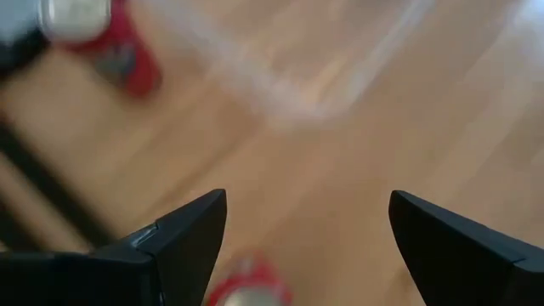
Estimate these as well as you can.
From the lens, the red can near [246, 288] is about 30.0 cm away.
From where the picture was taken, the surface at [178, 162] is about 31.4 cm away.
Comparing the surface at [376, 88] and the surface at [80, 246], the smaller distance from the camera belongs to the surface at [80, 246].
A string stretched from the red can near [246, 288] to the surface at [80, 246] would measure 18.0 cm.
